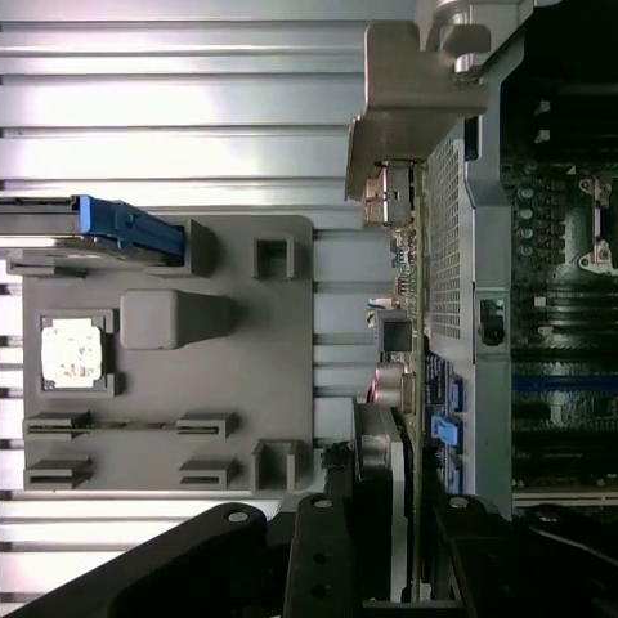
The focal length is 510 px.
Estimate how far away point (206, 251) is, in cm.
36.8
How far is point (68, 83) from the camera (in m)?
0.381
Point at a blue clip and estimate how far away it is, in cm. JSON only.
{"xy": [117, 222], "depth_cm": 23.8}
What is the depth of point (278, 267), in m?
0.367
